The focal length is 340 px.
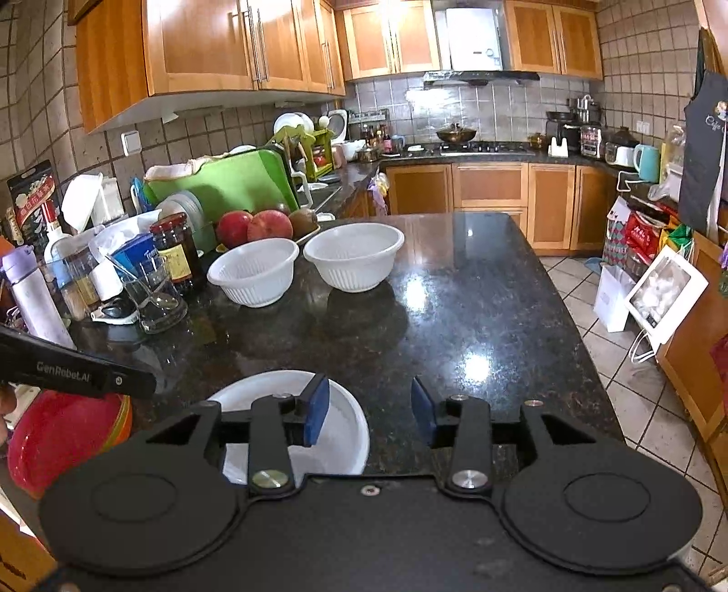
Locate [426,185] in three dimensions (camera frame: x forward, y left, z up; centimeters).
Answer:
(246.8, -40.0, 86.7)

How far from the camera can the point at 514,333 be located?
1.079 ft

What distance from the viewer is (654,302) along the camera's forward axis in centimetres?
108.6

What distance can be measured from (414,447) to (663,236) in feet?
6.20

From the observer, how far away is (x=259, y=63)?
3.481 ft

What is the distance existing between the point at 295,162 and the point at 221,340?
5.759 feet

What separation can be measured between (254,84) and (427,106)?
79.65 inches

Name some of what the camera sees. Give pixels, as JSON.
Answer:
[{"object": "red plate", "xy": [59, 433]}, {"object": "white plate", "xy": [337, 428]}]

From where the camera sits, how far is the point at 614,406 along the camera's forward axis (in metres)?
1.25

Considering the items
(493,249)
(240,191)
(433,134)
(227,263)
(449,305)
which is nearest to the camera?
(449,305)

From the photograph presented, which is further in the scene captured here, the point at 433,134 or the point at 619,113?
the point at 433,134

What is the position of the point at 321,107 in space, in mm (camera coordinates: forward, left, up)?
(2617, 455, 1684)

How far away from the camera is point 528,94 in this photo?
7.802ft

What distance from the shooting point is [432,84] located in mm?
2452

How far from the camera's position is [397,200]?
8.432ft

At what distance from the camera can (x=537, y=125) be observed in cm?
253.0

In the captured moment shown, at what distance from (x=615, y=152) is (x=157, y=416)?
2.55 metres
